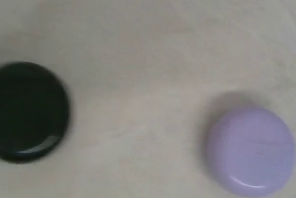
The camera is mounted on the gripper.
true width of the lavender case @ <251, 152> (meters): 0.051
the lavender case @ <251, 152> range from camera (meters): 0.208
